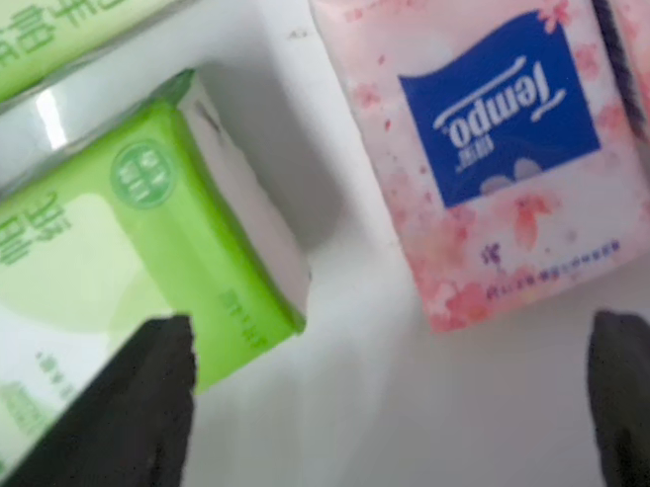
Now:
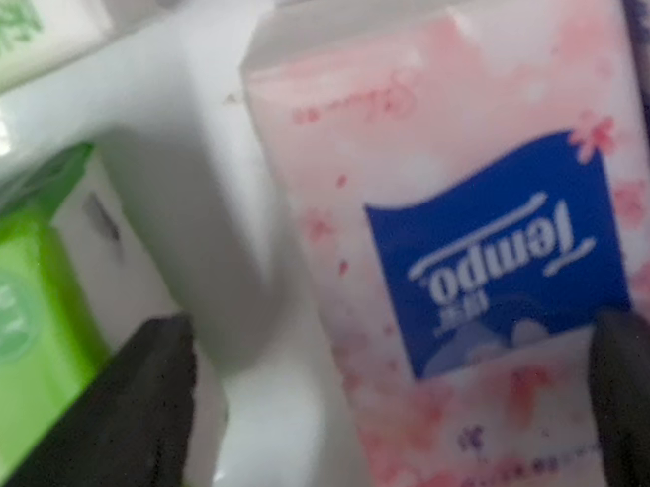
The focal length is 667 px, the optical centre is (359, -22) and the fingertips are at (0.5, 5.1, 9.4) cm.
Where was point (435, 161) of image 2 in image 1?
[445, 39]
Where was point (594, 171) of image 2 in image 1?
[558, 38]
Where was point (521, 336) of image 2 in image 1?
[521, 171]
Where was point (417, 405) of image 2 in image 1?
[449, 228]
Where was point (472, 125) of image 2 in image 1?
[468, 11]
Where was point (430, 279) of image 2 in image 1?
[450, 127]
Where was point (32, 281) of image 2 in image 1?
[168, 145]
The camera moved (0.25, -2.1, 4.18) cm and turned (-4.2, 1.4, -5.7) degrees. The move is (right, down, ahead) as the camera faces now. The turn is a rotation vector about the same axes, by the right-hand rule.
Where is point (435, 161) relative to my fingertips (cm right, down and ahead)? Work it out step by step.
Same point in image 1: (445, 39)
Lens distortion: small
Corrected for the turn = (445, 39) rotated by (4.2, -1.4, 5.7) degrees = (424, -3)
Parallax in y = -3 - 161 = -164 px
Pixels from centre = -3 - (-22) = 19 px
Depth = (focal length * move down - pixels from centre * move ahead) / parallax = (667 * (-2.1) - 19 * 4.18) / (-164) = (-1400.7 - 79.42) / (-164) = -1480.12 / (-164) = 9.0 cm
Right of the camera: about 1.0 cm
Down from the camera: about 2.3 cm
Offset = (right, down, depth) - fingertips = (1.0, 2.3, 9.0) - (0.5, 5.1, 9.4) = (0.5, -2.8, -0.4) cm
Would the fingertips close on that exact spot? no
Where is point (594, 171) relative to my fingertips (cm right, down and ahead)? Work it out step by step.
Same point in image 1: (558, 38)
Lens distortion: small
Corrected for the turn = (558, 38) rotated by (4.2, -1.4, 5.7) degrees = (535, 7)
Parallax in y = 7 - 171 = -164 px
Pixels from centre = 7 - (-22) = 29 px
Depth = (focal length * move down - pixels from centre * move ahead) / parallax = (667 * (-2.1) - 29 * 4.18) / (-164) = (-1400.7 - 121.22) / (-164) = -1521.92 / (-164) = 9.3 cm
Right of the camera: about 3.2 cm
Down from the camera: about 2.5 cm
Offset = (right, down, depth) - fingertips = (3.2, 2.5, 9.3) - (0.5, 5.1, 9.4) = (2.7, -2.6, -0.1) cm
Would the fingertips close on that exact spot? no
